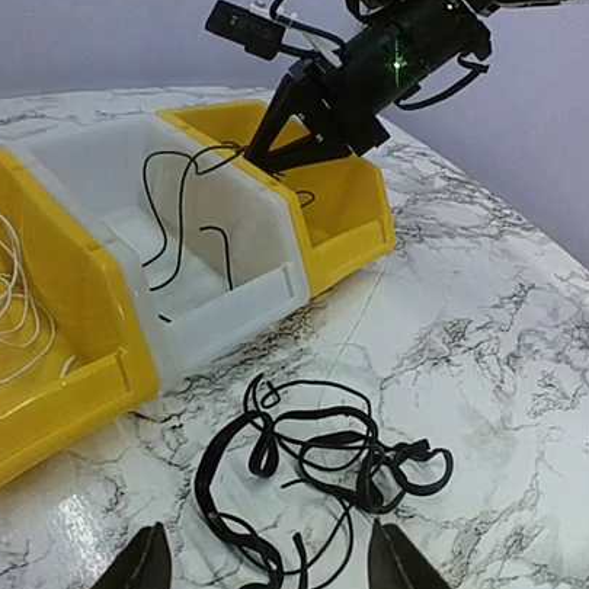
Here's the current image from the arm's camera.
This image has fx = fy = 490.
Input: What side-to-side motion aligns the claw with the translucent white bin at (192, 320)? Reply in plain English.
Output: 0.039 meters to the left to line up with the translucent white bin at (192, 320).
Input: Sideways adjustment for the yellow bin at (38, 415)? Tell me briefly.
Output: 0.098 meters to the left.
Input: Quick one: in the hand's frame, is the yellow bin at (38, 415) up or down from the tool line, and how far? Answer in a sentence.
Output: The up/down offset of the yellow bin at (38, 415) from the tool axis, in gripper coordinates, is 0.039 meters down.
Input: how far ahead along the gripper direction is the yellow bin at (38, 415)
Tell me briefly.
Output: Estimated 0.090 meters.
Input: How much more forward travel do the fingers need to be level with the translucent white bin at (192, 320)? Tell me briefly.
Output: About 0.160 meters.
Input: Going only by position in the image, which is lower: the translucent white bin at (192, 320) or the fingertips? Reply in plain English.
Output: In the image, the fingertips appear lower than the translucent white bin at (192, 320).
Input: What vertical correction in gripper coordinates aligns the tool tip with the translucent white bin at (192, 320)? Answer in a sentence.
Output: For the arm to point straight at the translucent white bin at (192, 320), its up/down shift in the tool frame is 0.029 meters down.
